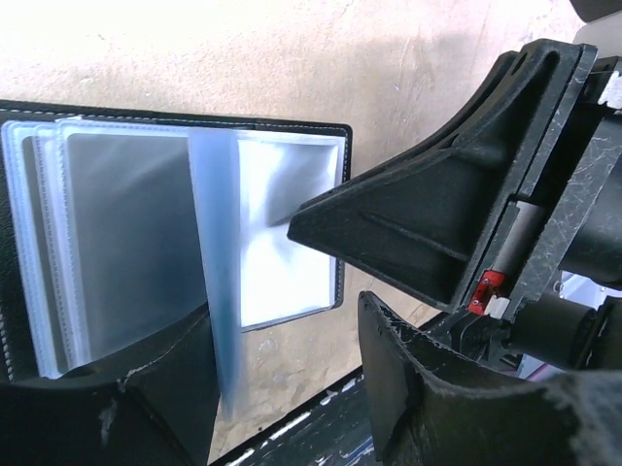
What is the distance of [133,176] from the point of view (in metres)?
0.14

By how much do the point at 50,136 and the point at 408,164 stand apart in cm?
12.7

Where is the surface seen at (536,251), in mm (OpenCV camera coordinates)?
(78, 5, 132)

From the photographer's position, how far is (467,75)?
26.0 cm

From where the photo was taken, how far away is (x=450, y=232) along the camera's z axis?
0.491 ft

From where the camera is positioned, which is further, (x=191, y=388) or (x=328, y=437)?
(x=328, y=437)

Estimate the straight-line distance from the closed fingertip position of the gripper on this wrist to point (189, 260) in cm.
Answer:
5.1

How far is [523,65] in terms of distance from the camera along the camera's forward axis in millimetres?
120

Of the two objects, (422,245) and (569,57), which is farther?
(422,245)

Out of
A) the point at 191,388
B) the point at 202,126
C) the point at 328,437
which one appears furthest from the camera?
the point at 328,437

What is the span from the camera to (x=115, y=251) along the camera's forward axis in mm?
145

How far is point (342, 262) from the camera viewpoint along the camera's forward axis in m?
0.23

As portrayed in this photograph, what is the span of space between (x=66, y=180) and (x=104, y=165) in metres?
0.01

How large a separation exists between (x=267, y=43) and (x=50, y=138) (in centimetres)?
9.6

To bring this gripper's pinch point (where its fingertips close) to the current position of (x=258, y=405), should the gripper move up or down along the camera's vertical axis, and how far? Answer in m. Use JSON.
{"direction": "down", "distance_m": 0.071}

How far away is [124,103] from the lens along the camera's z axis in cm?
13.9

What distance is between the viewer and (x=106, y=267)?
144 millimetres

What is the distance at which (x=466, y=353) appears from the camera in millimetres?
333

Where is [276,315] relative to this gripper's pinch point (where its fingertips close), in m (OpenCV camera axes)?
(-0.012, 0.016, 0.048)

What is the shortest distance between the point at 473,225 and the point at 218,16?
0.13 metres

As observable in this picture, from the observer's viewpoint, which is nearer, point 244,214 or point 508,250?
point 508,250

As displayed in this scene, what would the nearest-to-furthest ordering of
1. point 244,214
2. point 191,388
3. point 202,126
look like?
point 191,388
point 202,126
point 244,214

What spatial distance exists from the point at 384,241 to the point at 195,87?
0.10 meters

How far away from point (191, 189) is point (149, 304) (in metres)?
0.05

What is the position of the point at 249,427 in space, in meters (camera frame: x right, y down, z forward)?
(-0.038, 0.108, 0.213)

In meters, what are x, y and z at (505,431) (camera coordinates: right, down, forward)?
(0.022, 0.022, 0.043)

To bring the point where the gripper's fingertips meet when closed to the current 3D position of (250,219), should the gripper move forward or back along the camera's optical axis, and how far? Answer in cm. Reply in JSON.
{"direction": "forward", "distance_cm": 3.2}
